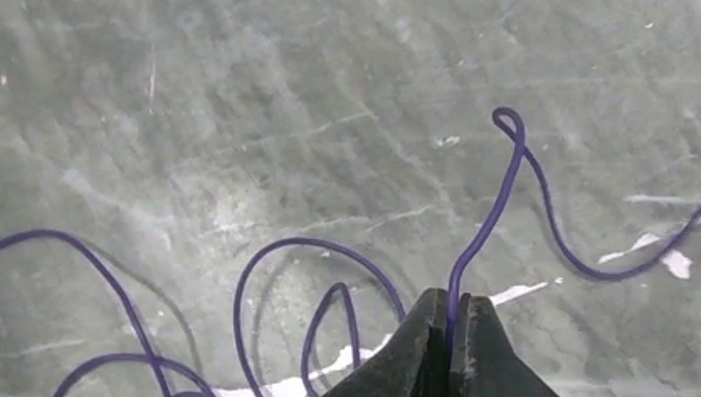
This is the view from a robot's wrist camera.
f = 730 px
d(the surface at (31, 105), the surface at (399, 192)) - 12.4 centimetres
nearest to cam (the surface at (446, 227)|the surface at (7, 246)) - the surface at (446, 227)
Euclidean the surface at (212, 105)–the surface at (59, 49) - 5.5 centimetres
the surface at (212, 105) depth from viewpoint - 23.6 centimetres
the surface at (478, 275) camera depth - 20.8 centimetres
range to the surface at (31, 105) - 25.5 centimetres
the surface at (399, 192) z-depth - 21.7 centimetres
